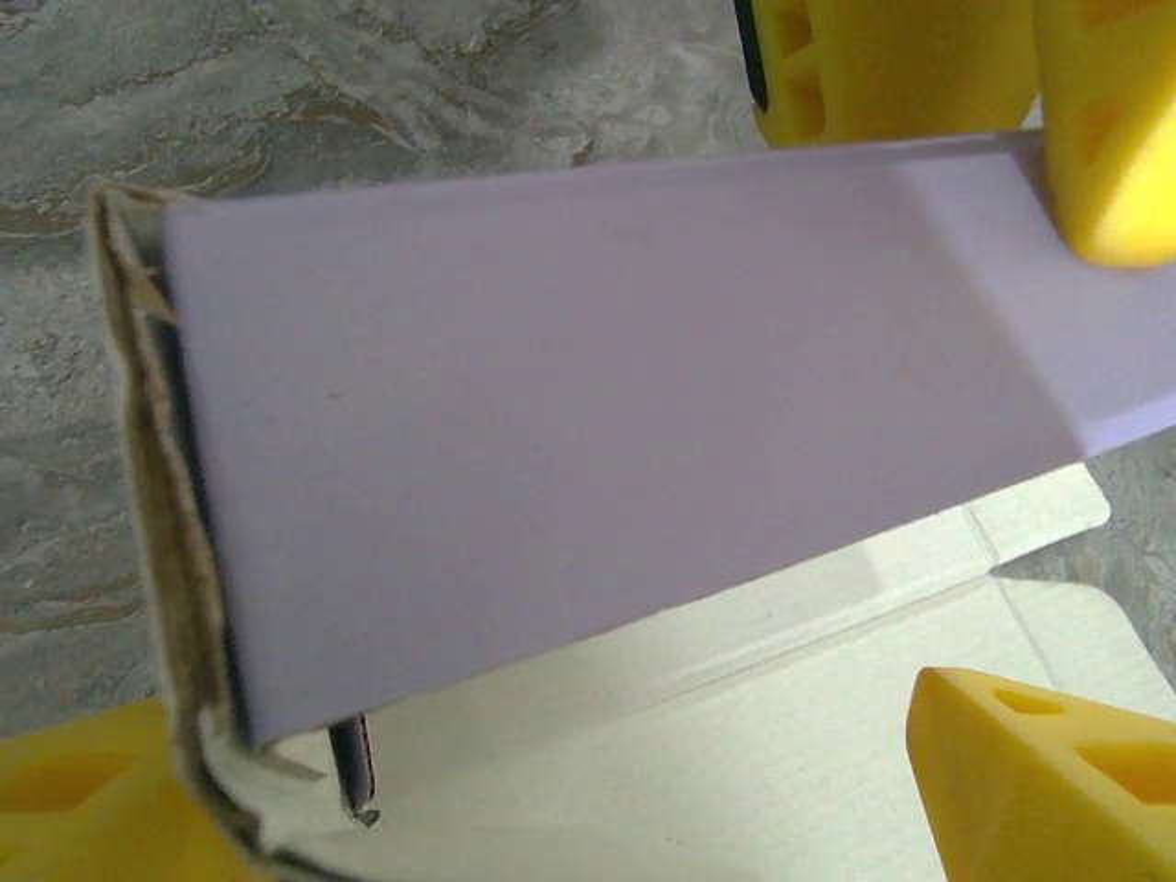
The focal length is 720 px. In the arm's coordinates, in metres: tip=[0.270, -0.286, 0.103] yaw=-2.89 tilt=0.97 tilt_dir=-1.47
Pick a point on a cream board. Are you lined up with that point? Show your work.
Cream board: at (717, 739)
Spot straight below the gripper: (607, 713)
Error right in the picture ≈ 0.048 m
Error up in the picture ≈ 0.007 m, ignoring height (the point only appears below the landing spot because of the viewpoint)
Picture right, in the arm's axes = (cos(yaw), sin(yaw)) = (cos(-2.89), sin(-2.89)) = (-0.969, -0.249)
Picture up, in the arm's axes = (-sin(yaw), cos(yaw)) = (0.249, -0.969)
Move = error right × picture right + error up × picture up = 0.048 × (-0.969, -0.249) + 0.007 × (0.249, -0.969) = (-0.045, -0.019) m
New position = tip + move = (0.270, -0.286) + (-0.045, -0.019) = (0.225, -0.305) m
Distance to move = √((-0.045)² + (-0.019)²) = 0.049 m
Lined up (within 0.02 m)? 0.049 ≥ 0.02, so no
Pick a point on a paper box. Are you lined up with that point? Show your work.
Paper box: at (487, 449)
Spot straight below the gripper: (607, 713)
Error right in the picture ≈ -0.020 m
Error up in the picture ≈ 0.010 m
Picture right, in the arm's axes = (cos(yaw), sin(yaw)) = (cos(-2.89), sin(-2.89)) = (-0.969, -0.249)
Picture up, in the arm's axes = (-sin(yaw), cos(yaw)) = (0.249, -0.969)
Move = error right × picture right + error up × picture up = -0.020 × (-0.969, -0.249) + 0.010 × (0.249, -0.969) = (0.022, -0.005) m
New position = tip + move = (0.270, -0.286) + (0.022, -0.005) = (0.292, -0.291) m
Distance to move = √(0.022² + (-0.005)²) = 0.023 m
Lined up (within 0.02 m)? 0.023 ≥ 0.02, so no
